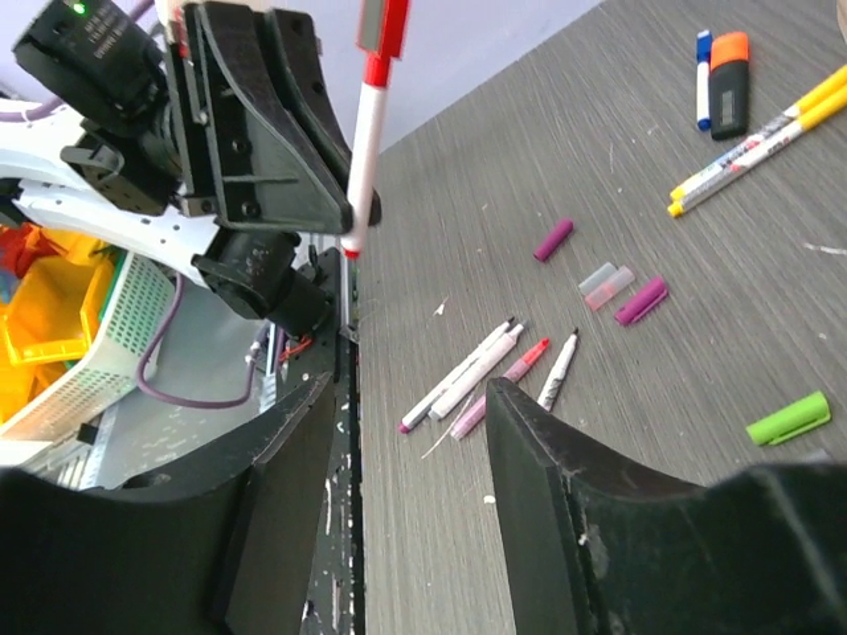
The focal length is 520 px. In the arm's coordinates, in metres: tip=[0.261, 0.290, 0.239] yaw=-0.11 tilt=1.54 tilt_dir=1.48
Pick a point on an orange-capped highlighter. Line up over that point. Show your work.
Orange-capped highlighter: at (731, 49)
Going straight down, the gripper lands at: (620, 556)
Error right in the picture ≈ 0.186 m
Error up in the picture ≈ 0.358 m
Picture right, in the arm's axes = (cos(yaw), sin(yaw)) = (cos(-0.11), sin(-0.11)) = (0.994, -0.110)
Picture up, in the arm's axes = (-sin(yaw), cos(yaw)) = (0.110, 0.994)
Move = error right × picture right + error up × picture up = 0.186 × (0.994, -0.110) + 0.358 × (0.110, 0.994) = (0.224, 0.335) m
Target = tip + move = (0.261, 0.290) + (0.224, 0.335) = (0.485, 0.625) m
Distance to move = √(0.224² + 0.335²) = 0.403 m
Lined up before moving (within 0.02 m)? 0.403 ≥ 0.02, so no
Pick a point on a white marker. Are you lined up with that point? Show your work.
White marker: at (507, 343)
Going straight down, the gripper lands at: (620, 556)
Error right in the picture ≈ -0.048 m
Error up in the picture ≈ 0.167 m
Picture right, in the arm's axes = (cos(yaw), sin(yaw)) = (cos(-0.11), sin(-0.11)) = (0.994, -0.110)
Picture up, in the arm's axes = (-sin(yaw), cos(yaw)) = (0.110, 0.994)
Move = error right × picture right + error up × picture up = -0.048 × (0.994, -0.110) + 0.167 × (0.110, 0.994) = (-0.029, 0.171) m
Target = tip + move = (0.261, 0.290) + (-0.029, 0.171) = (0.232, 0.461) m
Distance to move = √((-0.029)² + 0.171²) = 0.173 m
Lined up (within 0.02 m)? 0.173 ≥ 0.02, so no
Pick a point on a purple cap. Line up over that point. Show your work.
Purple cap: at (560, 232)
Going straight down, the gripper lands at: (620, 556)
Error right in the picture ≈ 0.015 m, ignoring height (the point only appears left of the landing spot because of the viewpoint)
Error up in the picture ≈ 0.254 m
Picture right, in the arm's axes = (cos(yaw), sin(yaw)) = (cos(-0.11), sin(-0.11)) = (0.994, -0.110)
Picture up, in the arm's axes = (-sin(yaw), cos(yaw)) = (0.110, 0.994)
Move = error right × picture right + error up × picture up = 0.015 × (0.994, -0.110) + 0.254 × (0.110, 0.994) = (0.043, 0.251) m
Target = tip + move = (0.261, 0.290) + (0.043, 0.251) = (0.304, 0.541) m
Distance to move = √(0.043² + 0.251²) = 0.255 m
Lined up before moving (within 0.02 m)? 0.255 ≥ 0.02, so no
